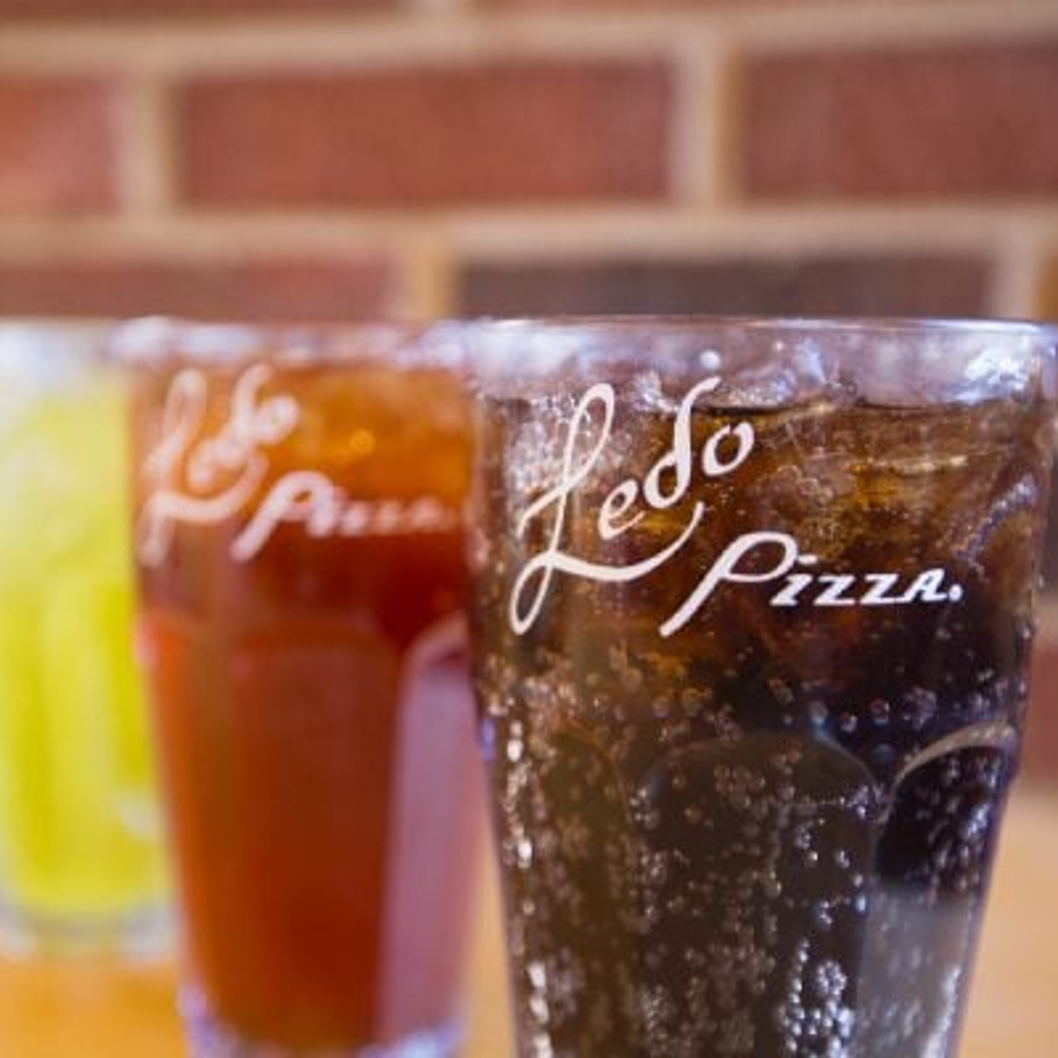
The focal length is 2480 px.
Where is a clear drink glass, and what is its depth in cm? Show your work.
Pixel: (46, 628)
Opposite edges: (9, 321), (88, 950)
Size in the image = √((88 - 9)² + (950 - 321)²) = 634 px
True size ≈ 16.6 cm
Distance from the camera = focal length × true size / size in the image = 2480 × 16.6 / 634 = 64.9 cm
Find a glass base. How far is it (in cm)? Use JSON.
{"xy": [80, 932], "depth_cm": 64.7}
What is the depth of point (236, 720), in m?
0.565
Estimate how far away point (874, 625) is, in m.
0.465
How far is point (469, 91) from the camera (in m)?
0.778
